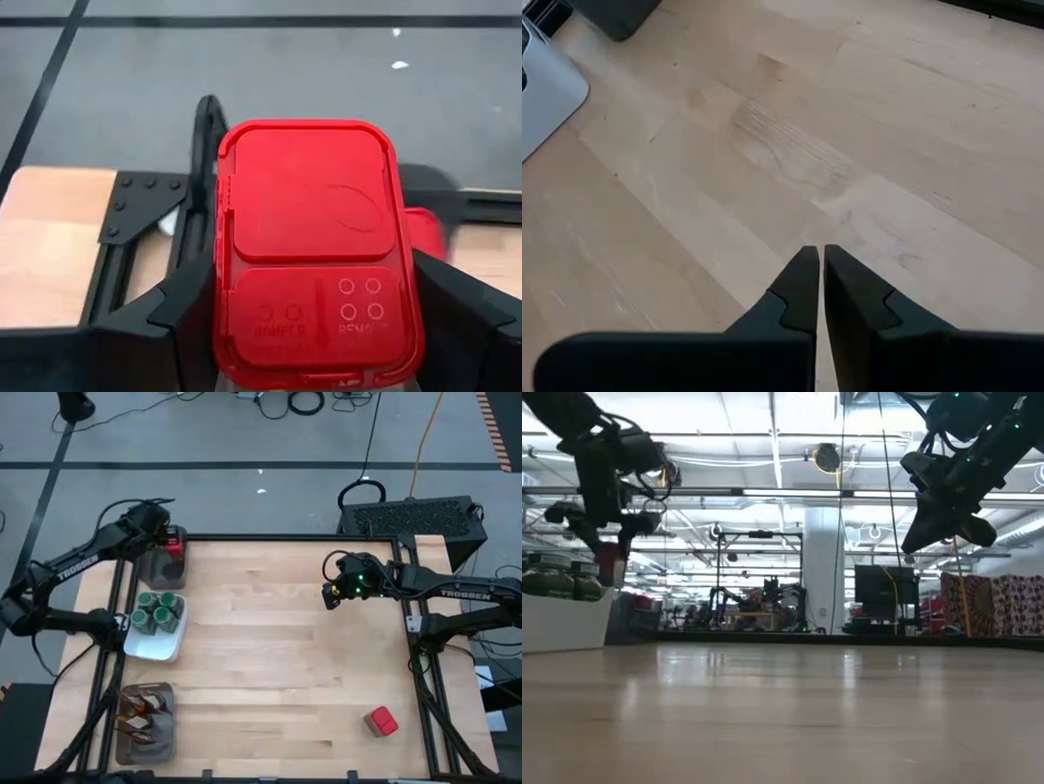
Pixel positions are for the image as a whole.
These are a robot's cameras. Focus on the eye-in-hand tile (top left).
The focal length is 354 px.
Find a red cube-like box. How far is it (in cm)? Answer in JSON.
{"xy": [313, 240], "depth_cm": 8.4}
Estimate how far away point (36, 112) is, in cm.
145.2
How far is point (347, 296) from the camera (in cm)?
7.9
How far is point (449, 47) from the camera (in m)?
1.369
